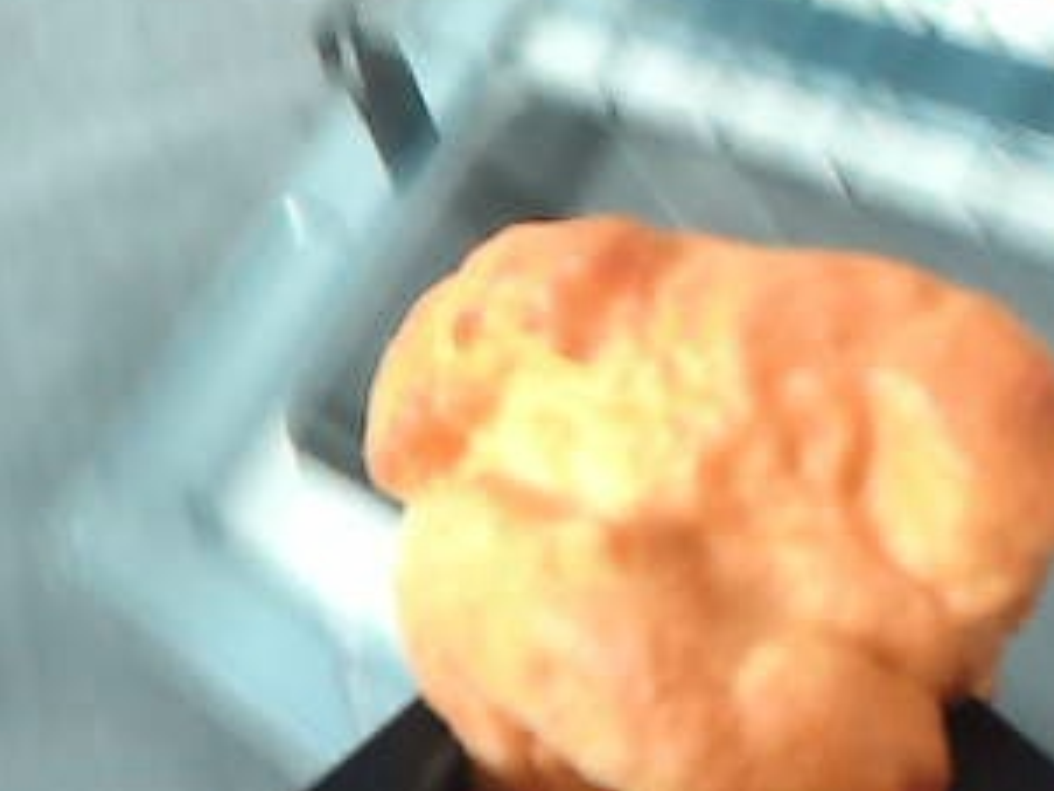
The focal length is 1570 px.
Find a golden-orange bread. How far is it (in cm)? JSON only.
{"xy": [744, 498], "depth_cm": 9.8}
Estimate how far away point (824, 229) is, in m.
0.334
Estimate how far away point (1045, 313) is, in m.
0.305
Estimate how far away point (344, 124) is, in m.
0.410
